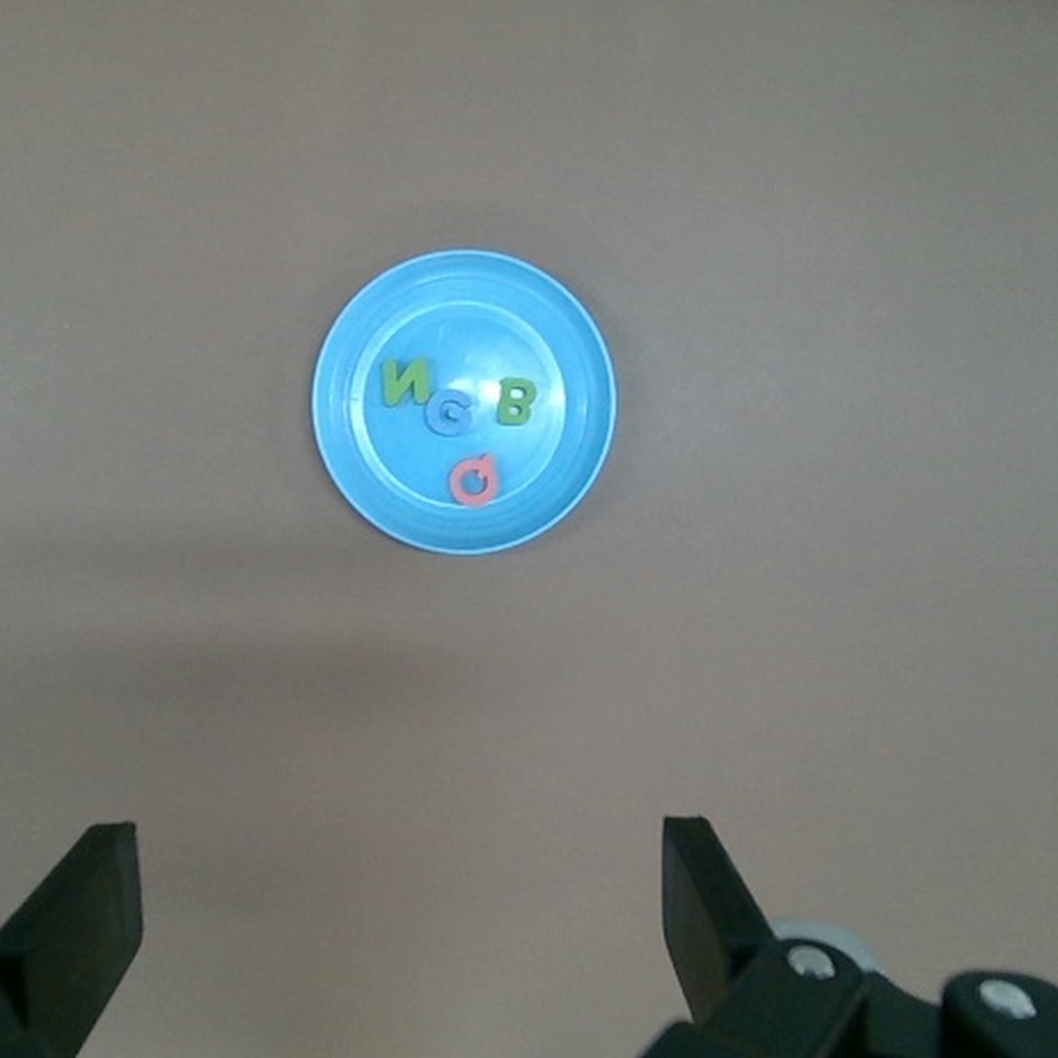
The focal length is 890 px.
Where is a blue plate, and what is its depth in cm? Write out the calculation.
Location: (360, 454)
Opposite edges: (463, 250), (463, 553)
Size in pixels = 553 - 250 = 303 px
Real size: about 19.7 cm
Distance = focal length * real size / size in pixels = 890 * 19.7 / 303 = 57.9 cm
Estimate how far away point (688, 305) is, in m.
0.59
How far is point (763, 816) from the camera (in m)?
0.61
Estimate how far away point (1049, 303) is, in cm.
58.5
